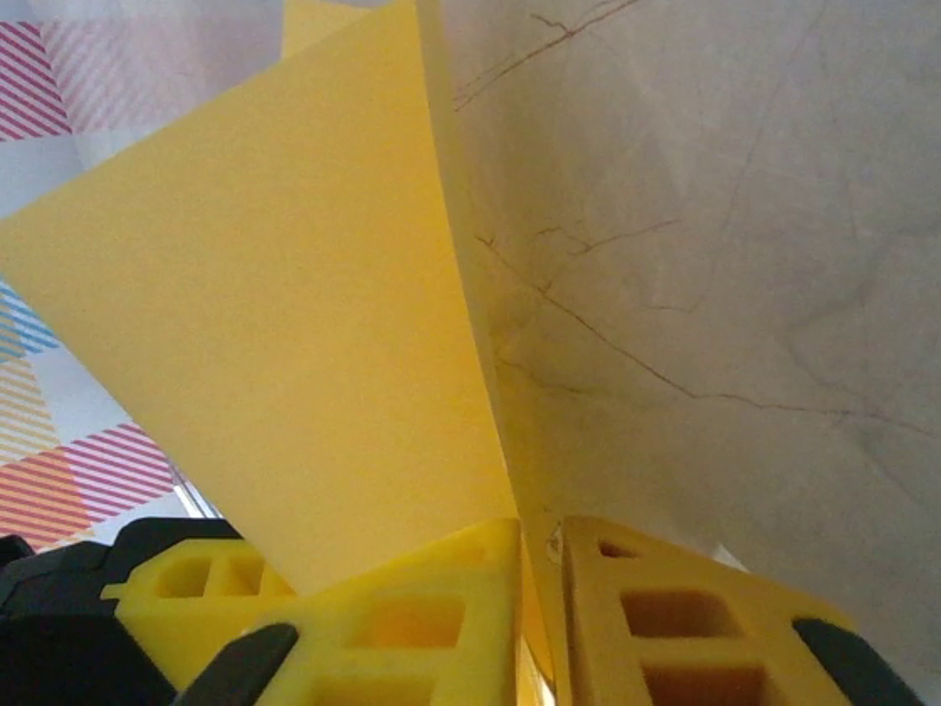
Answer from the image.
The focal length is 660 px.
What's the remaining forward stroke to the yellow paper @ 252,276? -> Estimated 0.028 m.
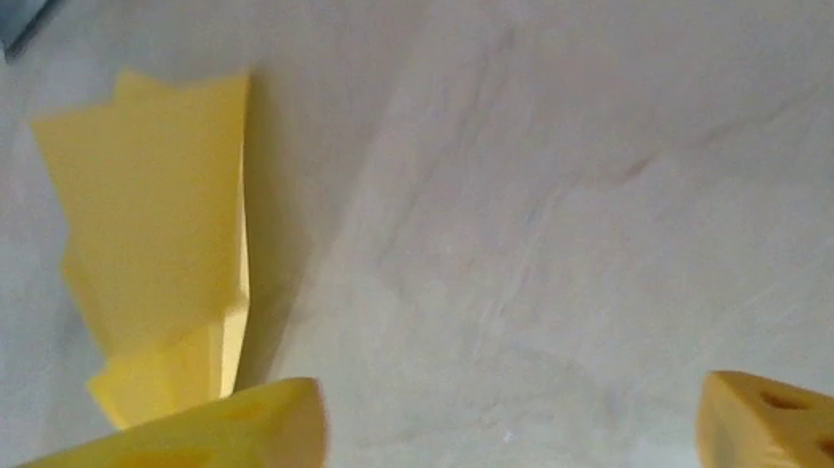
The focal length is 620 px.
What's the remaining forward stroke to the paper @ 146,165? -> Estimated 0.131 m.
